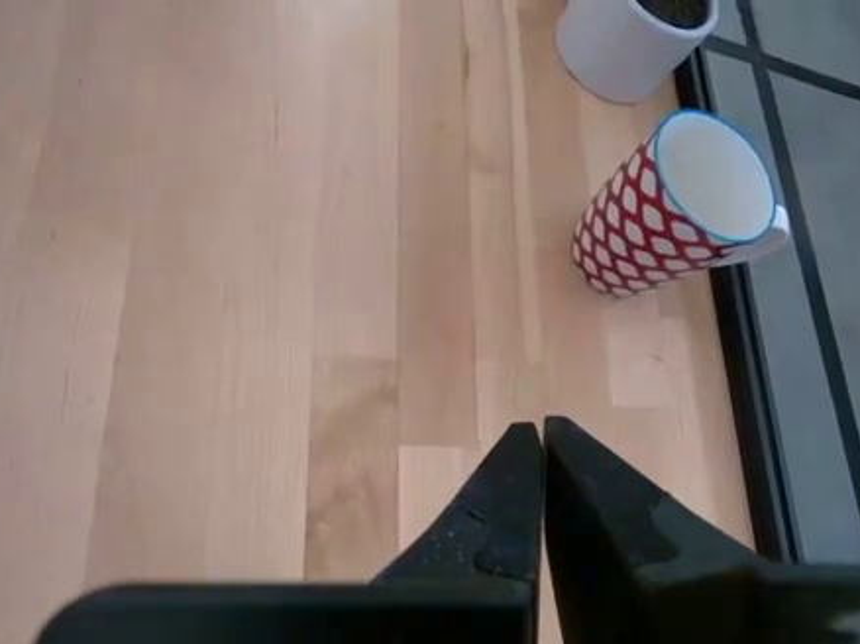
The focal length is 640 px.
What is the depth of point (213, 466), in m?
0.302
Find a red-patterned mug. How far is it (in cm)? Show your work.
Position in the image: (678, 203)
Edges: (572, 249), (764, 164)
Apparent span = sqrt((764 - 572)^2 + (249 - 164)^2) = 210 px
Actual span ≈ 12.2 cm
Distance from the camera = focal length * actual span / apparent span = 640 * 12.2 / 210 = 37.2 cm
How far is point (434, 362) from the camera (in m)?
0.364
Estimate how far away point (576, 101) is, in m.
0.477
